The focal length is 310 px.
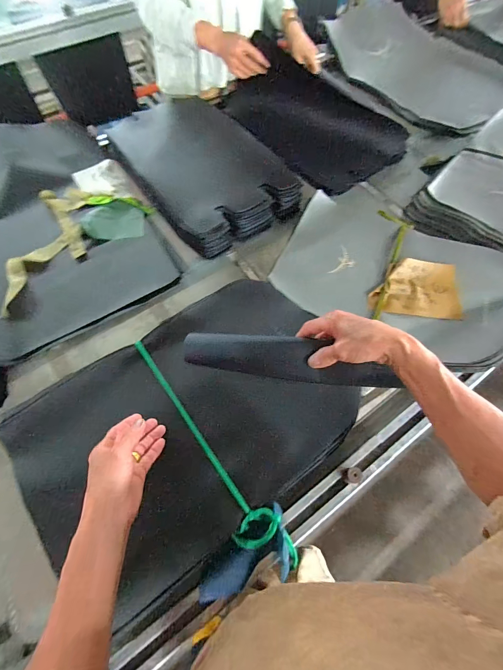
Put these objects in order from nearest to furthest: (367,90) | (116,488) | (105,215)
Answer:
(116,488), (105,215), (367,90)

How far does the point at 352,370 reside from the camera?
47.1 centimetres

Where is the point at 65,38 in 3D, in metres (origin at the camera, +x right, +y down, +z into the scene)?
(-0.727, -1.161, 1.207)

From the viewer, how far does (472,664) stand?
0.550 feet

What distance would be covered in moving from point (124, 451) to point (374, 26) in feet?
5.07

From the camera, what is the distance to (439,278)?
661 mm

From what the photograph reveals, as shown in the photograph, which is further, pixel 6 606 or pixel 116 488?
pixel 6 606

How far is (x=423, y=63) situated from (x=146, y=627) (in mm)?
1706

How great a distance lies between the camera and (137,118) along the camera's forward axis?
0.79m

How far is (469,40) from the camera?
1177 mm

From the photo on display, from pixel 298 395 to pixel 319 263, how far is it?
0.34 meters

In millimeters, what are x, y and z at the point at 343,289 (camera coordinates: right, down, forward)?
(198, -99, 666)

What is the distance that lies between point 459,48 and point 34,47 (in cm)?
156.7

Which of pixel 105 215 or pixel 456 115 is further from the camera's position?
pixel 456 115

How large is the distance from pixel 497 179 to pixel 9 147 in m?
1.22

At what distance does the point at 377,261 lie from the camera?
677 mm

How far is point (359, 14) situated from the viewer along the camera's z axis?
1080mm

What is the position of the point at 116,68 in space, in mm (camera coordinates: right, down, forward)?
(-603, -1191, 1377)

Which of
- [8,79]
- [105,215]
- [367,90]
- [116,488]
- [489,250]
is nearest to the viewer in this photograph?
[116,488]

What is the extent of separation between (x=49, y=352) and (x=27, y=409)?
0.659 feet

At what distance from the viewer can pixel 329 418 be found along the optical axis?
1.557 ft

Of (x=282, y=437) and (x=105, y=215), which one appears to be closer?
(x=282, y=437)

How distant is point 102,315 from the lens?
666 mm
